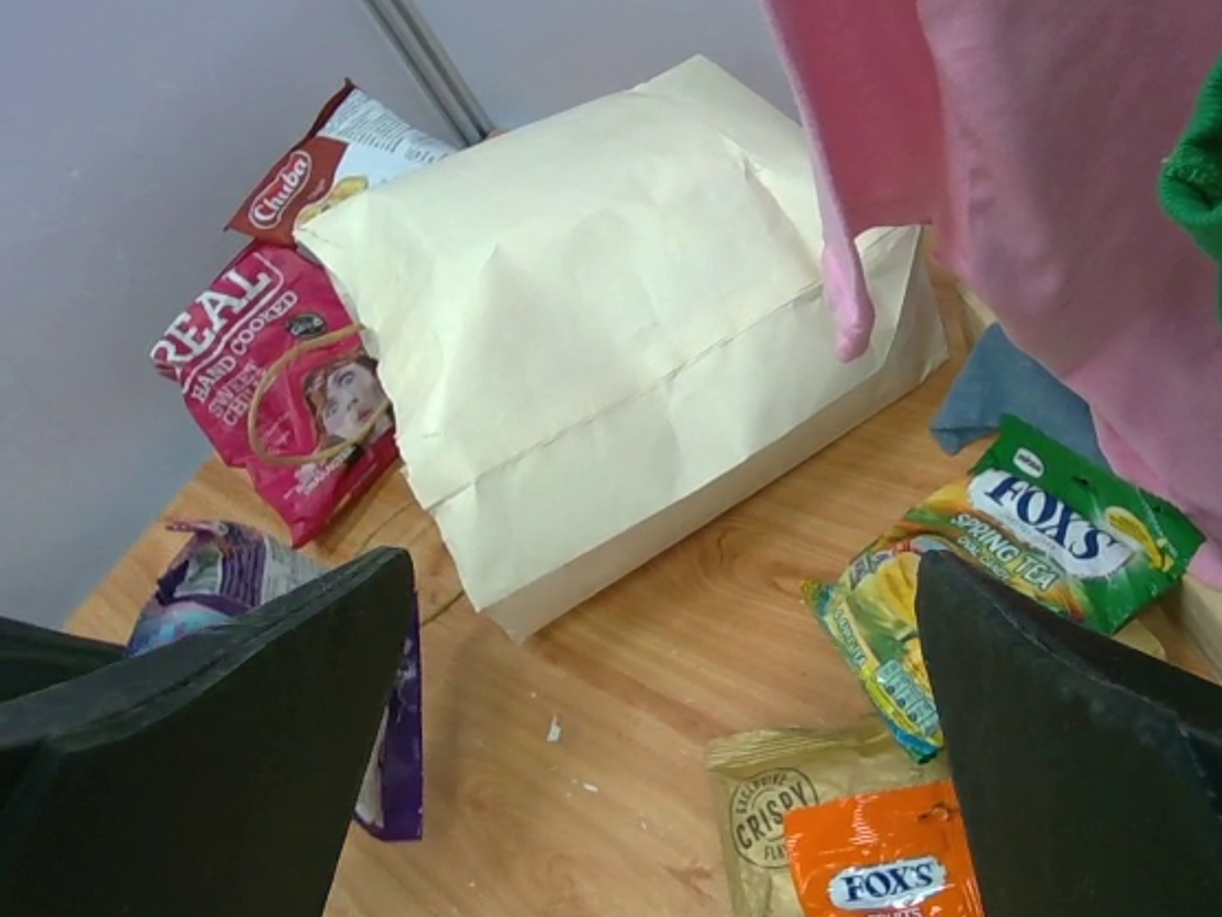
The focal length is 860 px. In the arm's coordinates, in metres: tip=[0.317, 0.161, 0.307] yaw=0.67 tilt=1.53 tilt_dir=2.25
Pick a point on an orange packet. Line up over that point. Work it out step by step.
Orange packet: at (882, 860)
Spot straight below the gripper: (889, 870)
Offset right in the image ≈ -0.003 m
Offset up in the image ≈ 0.003 m
Image right, in the arm's axes = (cos(yaw), sin(yaw)) = (cos(0.67), sin(0.67)) = (0.784, 0.621)
Image up, in the arm's axes = (-sin(yaw), cos(yaw)) = (-0.621, 0.784)
Move = offset right × image right + offset up × image up = -0.003 × (0.784, 0.621) + 0.003 × (-0.621, 0.784) = (-0.004, 0.000) m
New position = tip + move = (0.317, 0.161) + (-0.004, 0.000) = (0.313, 0.161) m
Distance to move = √((-0.004)² + 0.000²) = 0.004 m
Lined up to begin with (within 0.02 m)? 0.004 < 0.02, so yes
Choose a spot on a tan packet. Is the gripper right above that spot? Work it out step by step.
Tan packet: at (770, 772)
Spot straight below the gripper: (889, 870)
Offset right in the image ≈ -0.053 m
Offset up in the image ≈ 0.052 m
Image right, in the arm's axes = (cos(yaw), sin(yaw)) = (cos(0.67), sin(0.67)) = (0.784, 0.621)
Image up, in the arm's axes = (-sin(yaw), cos(yaw)) = (-0.621, 0.784)
Move = offset right × image right + offset up × image up = -0.053 × (0.784, 0.621) + 0.052 × (-0.621, 0.784) = (-0.074, 0.008) m
New position = tip + move = (0.317, 0.161) + (-0.074, 0.008) = (0.243, 0.169) m
Distance to move = √((-0.074)² + 0.008²) = 0.074 m
Lined up (within 0.02 m)? 0.074 ≥ 0.02, so no
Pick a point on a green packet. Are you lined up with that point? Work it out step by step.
Green packet: at (1071, 535)
Spot straight below the gripper: (889, 870)
Offset right in the image ≈ 0.100 m
Offset up in the image ≈ 0.135 m
Image right, in the arm's axes = (cos(yaw), sin(yaw)) = (cos(0.67), sin(0.67)) = (0.784, 0.621)
Image up, in the arm's axes = (-sin(yaw), cos(yaw)) = (-0.621, 0.784)
Move = offset right × image right + offset up × image up = 0.100 × (0.784, 0.621) + 0.135 × (-0.621, 0.784) = (-0.005, 0.168) m
New position = tip + move = (0.317, 0.161) + (-0.005, 0.168) = (0.312, 0.329) m
Distance to move = √((-0.005)² + 0.168²) = 0.168 m
Lined up (within 0.02 m)? 0.168 ≥ 0.02, so no
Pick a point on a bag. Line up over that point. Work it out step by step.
Bag: at (587, 297)
Spot straight below the gripper: (889, 870)
Offset right in the image ≈ -0.108 m
Offset up in the image ≈ 0.273 m
Image right, in the arm's axes = (cos(yaw), sin(yaw)) = (cos(0.67), sin(0.67)) = (0.784, 0.621)
Image up, in the arm's axes = (-sin(yaw), cos(yaw)) = (-0.621, 0.784)
Move = offset right × image right + offset up × image up = -0.108 × (0.784, 0.621) + 0.273 × (-0.621, 0.784) = (-0.254, 0.147) m
New position = tip + move = (0.317, 0.161) + (-0.254, 0.147) = (0.063, 0.308) m
Distance to move = √((-0.254)² + 0.147²) = 0.293 m
Lined up to begin with (within 0.02 m)? 0.293 ≥ 0.02, so no
